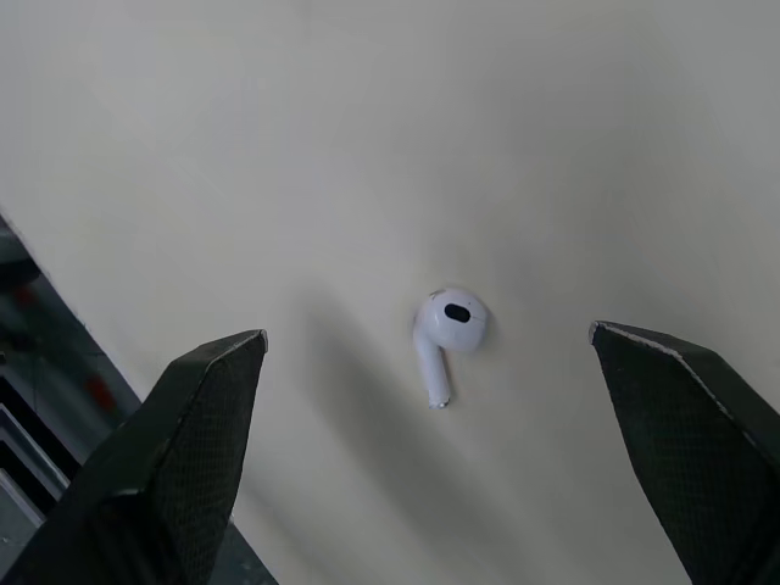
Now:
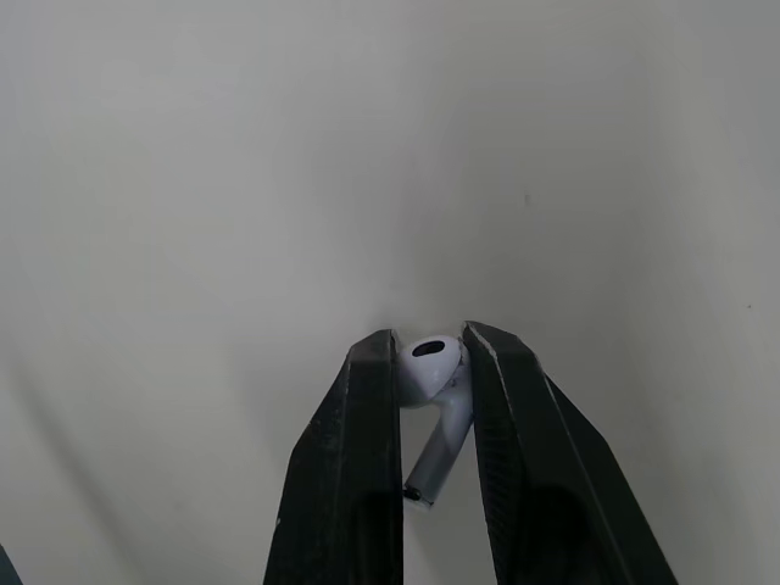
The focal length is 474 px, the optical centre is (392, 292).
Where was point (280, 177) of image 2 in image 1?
[465, 231]
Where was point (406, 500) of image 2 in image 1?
on the gripper
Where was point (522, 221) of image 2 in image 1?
[676, 214]
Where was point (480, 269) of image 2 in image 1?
[649, 263]
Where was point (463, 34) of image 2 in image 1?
[592, 80]
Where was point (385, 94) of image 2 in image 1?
[538, 144]
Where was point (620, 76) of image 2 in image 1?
[736, 73]
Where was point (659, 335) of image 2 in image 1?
out of view
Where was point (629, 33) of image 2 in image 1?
[736, 36]
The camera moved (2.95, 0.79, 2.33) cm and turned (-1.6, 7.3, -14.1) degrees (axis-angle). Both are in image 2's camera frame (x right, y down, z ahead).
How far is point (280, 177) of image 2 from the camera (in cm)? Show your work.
Match in image 1: (465, 231)
Lens distortion: small
Corrected for the turn = (465, 231) rotated by (1.6, -7.3, 14.1) degrees = (419, 231)
Parallax in x = 419 − 280 = 139 px
Pixels from centre = 419 − 392 = 27 px
Depth = (focal length × move right − pixels from centre × move ahead) / parallax = (474 × 2.95 − 27 × 2.33) / 139 = (1398.3 − 62.91) / 139 = 1335.39 / 139 = 9.6 cm
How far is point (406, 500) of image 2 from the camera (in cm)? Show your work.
Match in image 1: it moves with the camera, so can't triangulate
Estimated depth ≈ 8.9 cm
